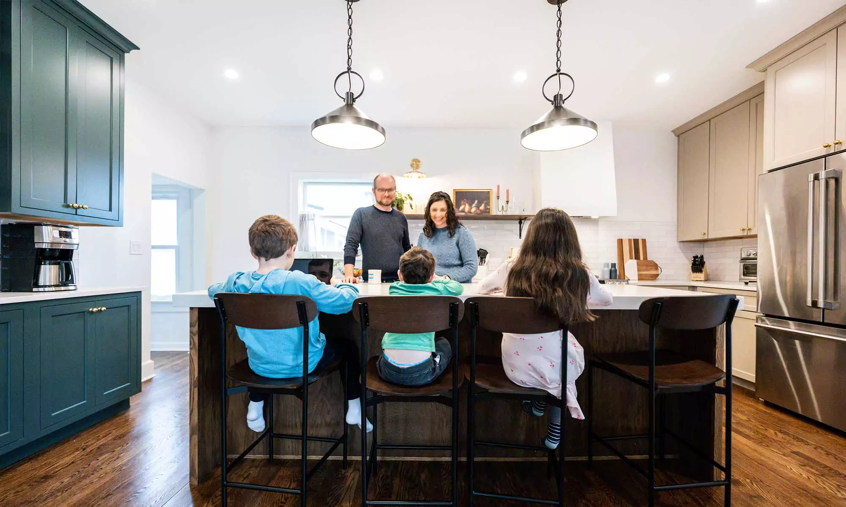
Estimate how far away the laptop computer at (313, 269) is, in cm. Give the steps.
Opposite edges: (292, 264), (333, 272)
True span ~ 22.4 cm
Apparent span = sqrt((333 - 292)**2 + (272 - 264)**2) = 42 px
Focal length ~ 390 px
Distance from the camera = focal length * true span / apparent span = 390 * 22.4 / 42 = 208.0 cm
